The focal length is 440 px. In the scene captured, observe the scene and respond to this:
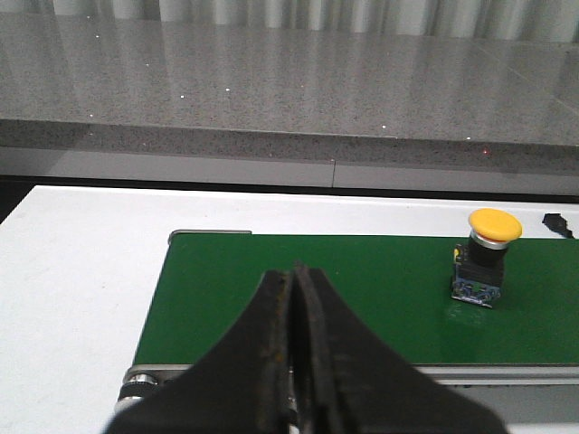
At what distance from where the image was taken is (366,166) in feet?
2.010

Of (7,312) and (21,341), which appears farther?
(7,312)

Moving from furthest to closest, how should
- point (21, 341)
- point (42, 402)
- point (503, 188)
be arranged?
point (503, 188), point (21, 341), point (42, 402)

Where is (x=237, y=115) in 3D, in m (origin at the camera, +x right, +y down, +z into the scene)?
(-0.074, -0.114, 0.619)

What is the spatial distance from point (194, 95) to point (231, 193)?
0.170 m

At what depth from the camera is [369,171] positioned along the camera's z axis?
0.618 meters

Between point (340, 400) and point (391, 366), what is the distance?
0.039ft

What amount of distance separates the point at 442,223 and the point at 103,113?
47.5 cm

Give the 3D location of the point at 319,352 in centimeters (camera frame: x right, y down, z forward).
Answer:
(0.5, 2.7, 7.8)

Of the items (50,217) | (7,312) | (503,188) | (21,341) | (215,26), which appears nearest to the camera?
(21,341)

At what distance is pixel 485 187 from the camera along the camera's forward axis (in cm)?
63.5

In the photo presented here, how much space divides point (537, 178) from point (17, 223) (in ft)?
2.249

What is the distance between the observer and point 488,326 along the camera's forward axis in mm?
351

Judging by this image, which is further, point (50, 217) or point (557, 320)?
point (50, 217)

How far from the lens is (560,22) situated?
3.634ft

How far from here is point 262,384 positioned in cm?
6.4

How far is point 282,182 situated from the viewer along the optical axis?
627 mm

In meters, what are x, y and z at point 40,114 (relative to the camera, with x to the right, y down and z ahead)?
(-0.328, -0.108, 0.587)

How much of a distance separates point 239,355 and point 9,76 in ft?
2.632

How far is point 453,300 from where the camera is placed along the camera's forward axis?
0.373 metres

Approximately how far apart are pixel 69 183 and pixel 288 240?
37.0 centimetres

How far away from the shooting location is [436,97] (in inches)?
28.39

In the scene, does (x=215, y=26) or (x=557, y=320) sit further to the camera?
(x=215, y=26)
